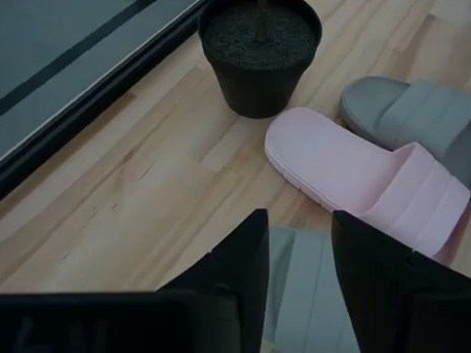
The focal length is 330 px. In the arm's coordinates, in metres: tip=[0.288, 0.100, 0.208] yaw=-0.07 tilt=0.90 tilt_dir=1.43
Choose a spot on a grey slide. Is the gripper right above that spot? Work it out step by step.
Grey slide: at (295, 281)
Spot straight below the gripper: (263, 322)
Offset right in the picture: about 0.021 m
Offset up in the picture: about 0.023 m
Picture right, in the arm's axes = (cos(yaw), sin(yaw)) = (cos(-0.07), sin(-0.07)) = (0.998, -0.070)
Picture up, in the arm's axes = (-sin(yaw), cos(yaw)) = (0.070, 0.998)
Move = offset right * picture right + offset up * picture up = 0.021 * (0.998, -0.070) + 0.023 * (0.070, 0.998) = (0.023, 0.021) m
Goal = tip + move = (0.288, 0.100) + (0.023, 0.021) = (0.311, 0.121) m
Distance to move = sqrt(0.023^2 + 0.021^2) = 0.031 m
Lined up (within 0.02 m)? 0.031 >= 0.02, so no
